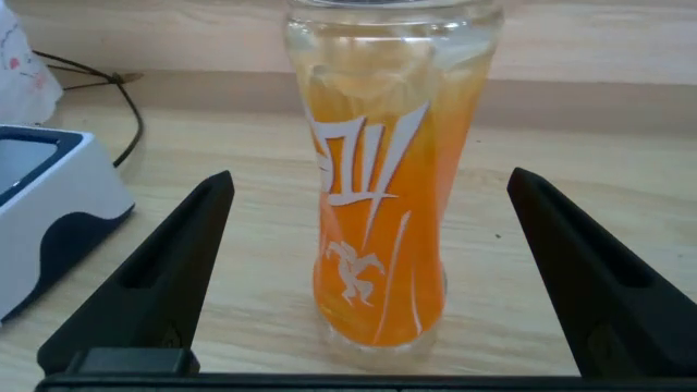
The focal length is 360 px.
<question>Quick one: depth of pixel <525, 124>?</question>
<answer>Roughly 12.4 in.</answer>
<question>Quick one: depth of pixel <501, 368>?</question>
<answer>Roughly 6.4 in.</answer>
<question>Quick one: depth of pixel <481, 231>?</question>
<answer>Roughly 8.8 in.</answer>
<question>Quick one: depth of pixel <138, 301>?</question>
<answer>Roughly 2.8 in.</answer>
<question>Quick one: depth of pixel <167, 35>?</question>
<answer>Roughly 18.6 in.</answer>
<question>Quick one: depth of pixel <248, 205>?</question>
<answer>Roughly 10.0 in.</answer>
